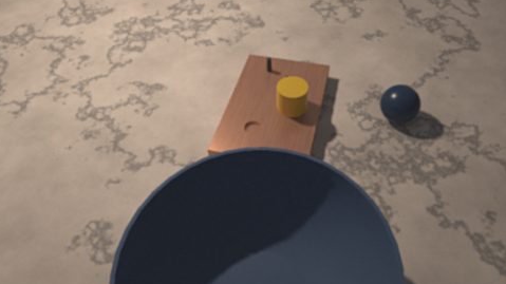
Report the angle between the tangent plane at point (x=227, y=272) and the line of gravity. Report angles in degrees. 90°.
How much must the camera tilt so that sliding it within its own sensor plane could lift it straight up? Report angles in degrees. 50°.
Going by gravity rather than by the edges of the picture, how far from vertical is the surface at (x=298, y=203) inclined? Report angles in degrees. 38°.
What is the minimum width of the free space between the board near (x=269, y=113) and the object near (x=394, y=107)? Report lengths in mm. 58 mm.
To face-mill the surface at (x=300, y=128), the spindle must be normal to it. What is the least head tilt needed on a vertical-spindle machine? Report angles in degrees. 0°.
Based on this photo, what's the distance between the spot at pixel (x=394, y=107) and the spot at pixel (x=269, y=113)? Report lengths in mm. 122 mm.
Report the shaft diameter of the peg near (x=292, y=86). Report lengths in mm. 31 mm.
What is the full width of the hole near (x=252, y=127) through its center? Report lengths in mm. 17 mm.
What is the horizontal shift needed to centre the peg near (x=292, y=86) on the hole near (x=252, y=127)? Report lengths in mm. 48 mm.
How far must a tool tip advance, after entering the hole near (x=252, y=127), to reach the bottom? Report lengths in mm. 3 mm.
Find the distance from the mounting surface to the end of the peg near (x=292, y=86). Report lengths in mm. 27 mm.
